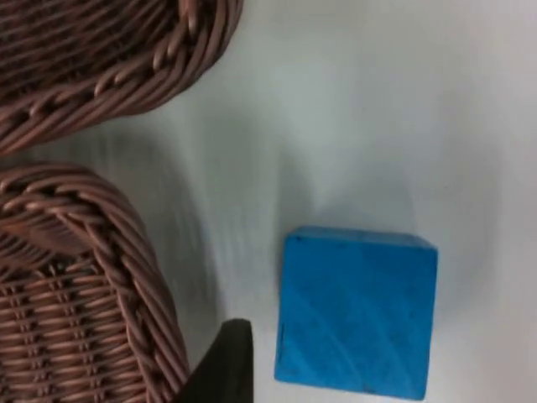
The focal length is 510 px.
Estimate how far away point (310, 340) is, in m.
0.17
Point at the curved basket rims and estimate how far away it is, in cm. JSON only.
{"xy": [126, 278], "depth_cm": 16.1}
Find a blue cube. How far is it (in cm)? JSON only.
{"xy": [357, 311], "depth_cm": 16.6}
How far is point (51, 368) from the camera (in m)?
0.23
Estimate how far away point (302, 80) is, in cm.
21.6
